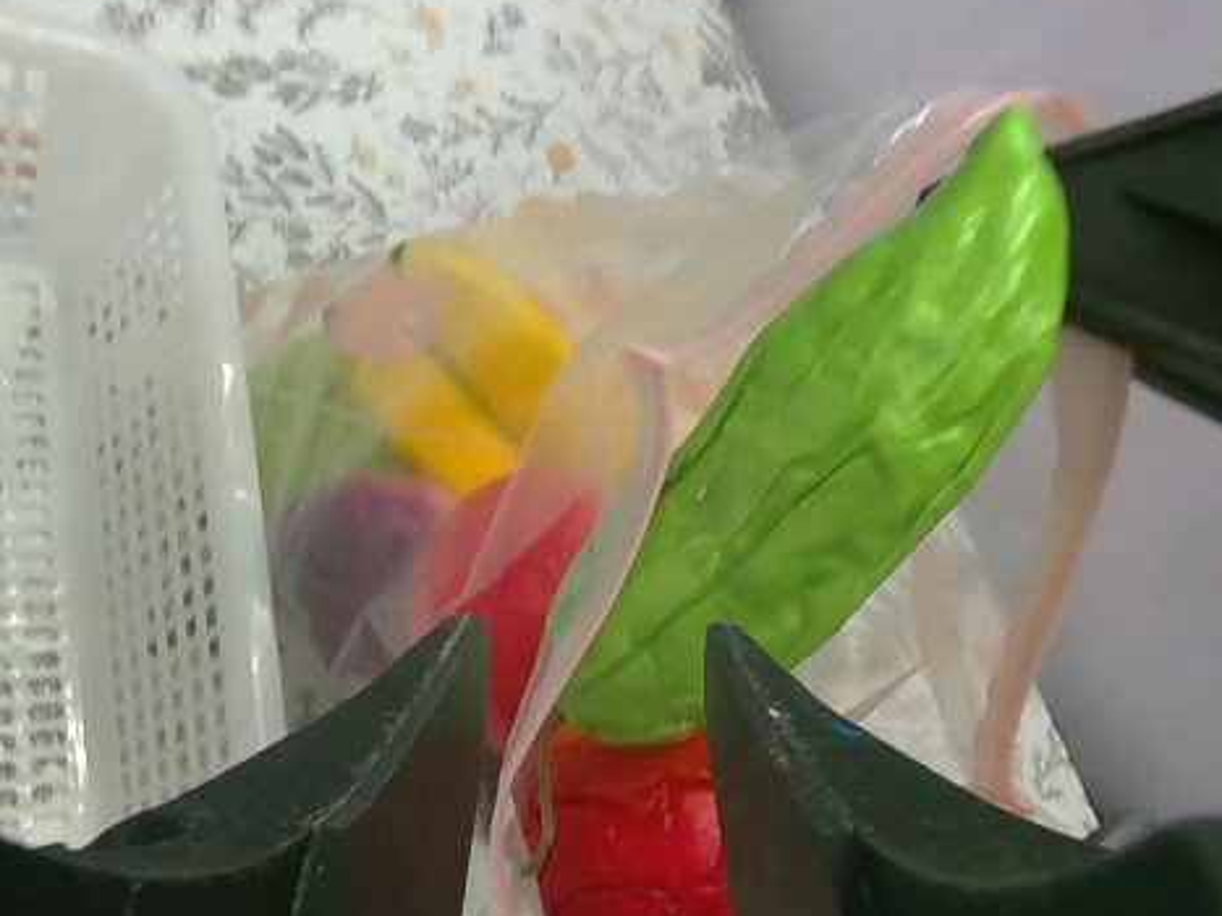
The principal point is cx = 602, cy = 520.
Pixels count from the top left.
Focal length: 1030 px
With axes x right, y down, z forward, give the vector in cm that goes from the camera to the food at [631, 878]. 0.6, 6.8, 19.5
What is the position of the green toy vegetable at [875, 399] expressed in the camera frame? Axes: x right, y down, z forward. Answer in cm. 4.1, -1.8, 15.3
